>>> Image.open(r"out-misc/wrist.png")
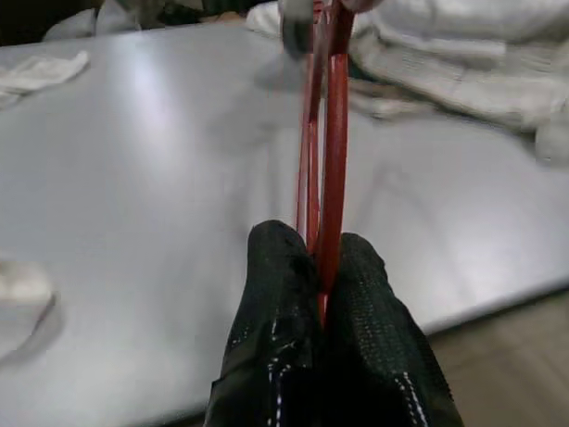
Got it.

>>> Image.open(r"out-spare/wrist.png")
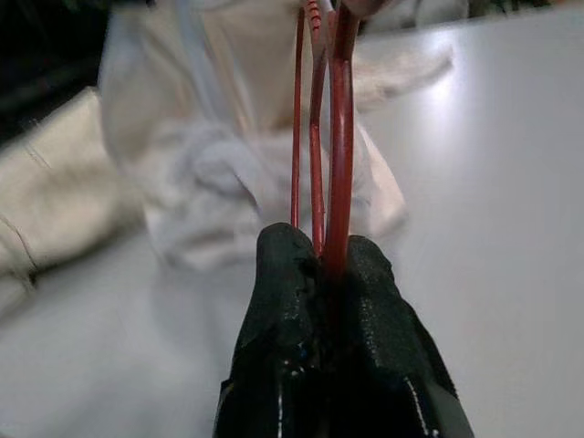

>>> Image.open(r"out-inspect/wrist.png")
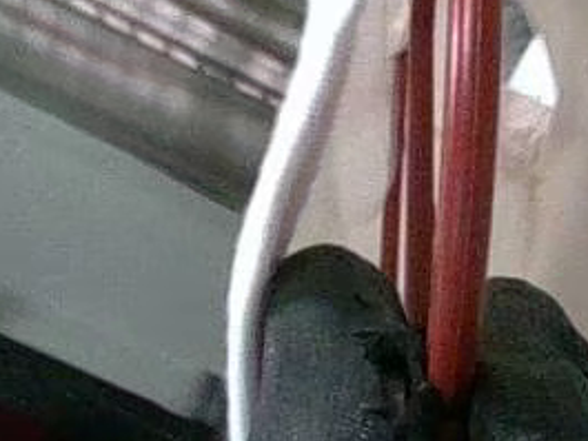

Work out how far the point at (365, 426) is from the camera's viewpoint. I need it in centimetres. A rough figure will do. about 6 centimetres
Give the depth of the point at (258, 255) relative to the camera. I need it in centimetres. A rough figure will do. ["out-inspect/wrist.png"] about 9 centimetres
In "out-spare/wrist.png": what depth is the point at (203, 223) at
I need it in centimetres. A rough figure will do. about 26 centimetres
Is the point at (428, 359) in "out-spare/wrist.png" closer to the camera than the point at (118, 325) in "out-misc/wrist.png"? yes
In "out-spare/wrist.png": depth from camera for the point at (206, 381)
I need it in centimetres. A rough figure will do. about 19 centimetres
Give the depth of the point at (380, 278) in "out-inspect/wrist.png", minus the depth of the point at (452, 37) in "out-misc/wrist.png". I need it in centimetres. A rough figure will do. -25 centimetres
